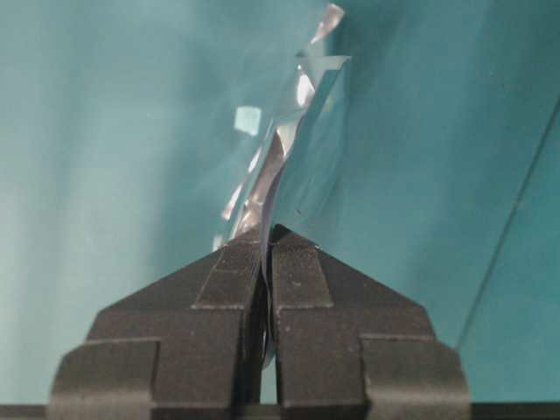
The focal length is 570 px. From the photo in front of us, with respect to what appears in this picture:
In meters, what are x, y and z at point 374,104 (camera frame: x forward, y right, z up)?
(0.276, 0.047, 0.055)

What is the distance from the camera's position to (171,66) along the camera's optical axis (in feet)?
0.865

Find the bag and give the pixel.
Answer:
(289, 140)

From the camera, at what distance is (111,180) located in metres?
0.286

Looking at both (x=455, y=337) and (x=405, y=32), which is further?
(x=455, y=337)

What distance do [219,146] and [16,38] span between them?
0.103m

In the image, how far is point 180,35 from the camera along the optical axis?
0.846ft

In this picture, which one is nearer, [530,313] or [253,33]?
[253,33]

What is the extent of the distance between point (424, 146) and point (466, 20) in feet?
0.202

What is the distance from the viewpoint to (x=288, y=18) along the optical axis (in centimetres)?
25.0

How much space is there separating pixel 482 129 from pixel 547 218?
66 mm

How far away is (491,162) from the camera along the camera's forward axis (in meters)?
0.292

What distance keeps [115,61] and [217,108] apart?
51mm

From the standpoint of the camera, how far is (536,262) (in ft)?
1.042

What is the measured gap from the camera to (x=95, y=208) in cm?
29.2

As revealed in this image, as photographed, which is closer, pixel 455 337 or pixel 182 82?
pixel 182 82

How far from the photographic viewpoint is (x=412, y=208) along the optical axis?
0.300 metres

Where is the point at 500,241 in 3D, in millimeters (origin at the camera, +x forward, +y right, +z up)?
(312, 123, -13)
